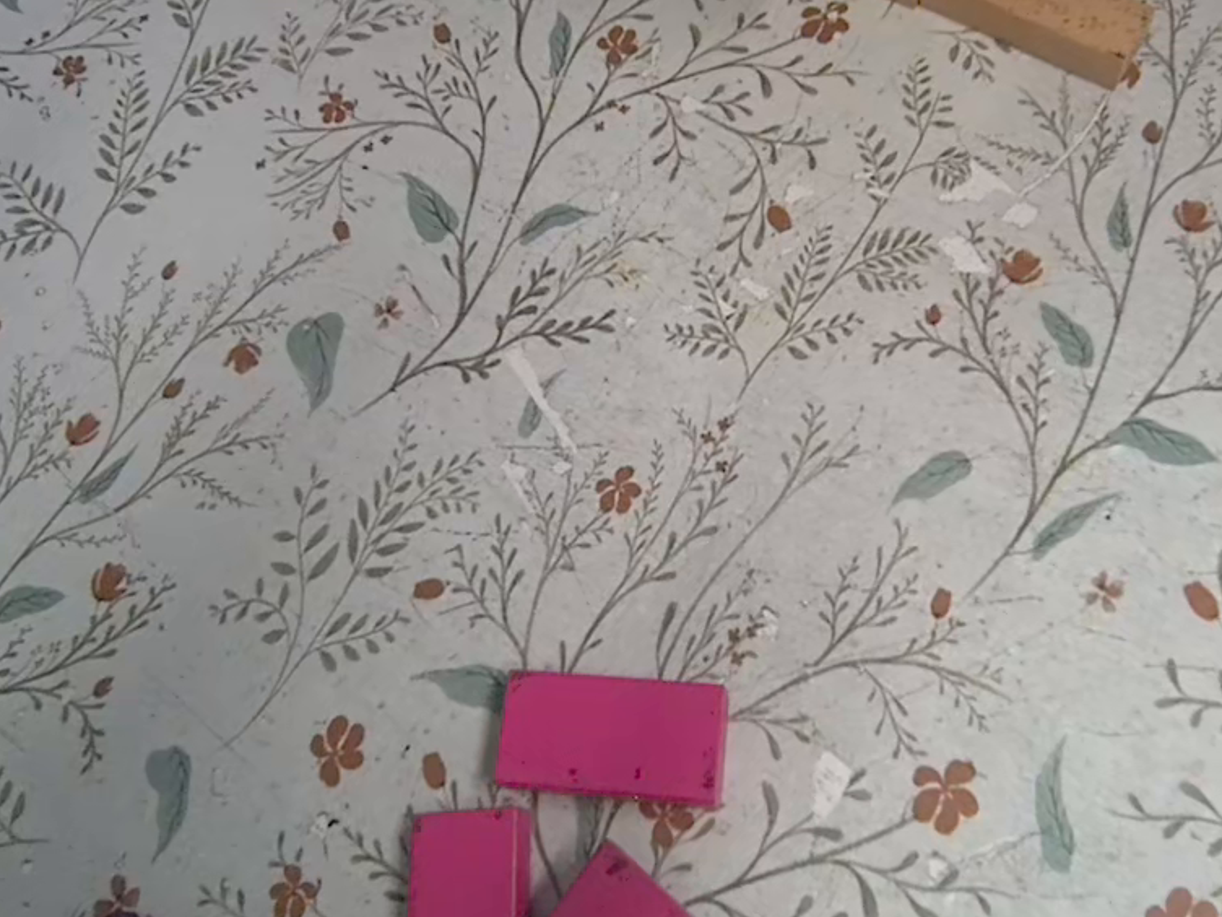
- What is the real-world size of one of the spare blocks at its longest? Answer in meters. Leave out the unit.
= 0.061
